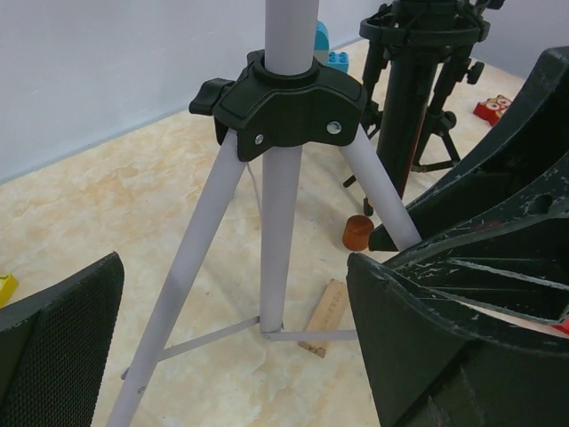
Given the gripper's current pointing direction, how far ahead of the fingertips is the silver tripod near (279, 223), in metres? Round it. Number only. 0.05
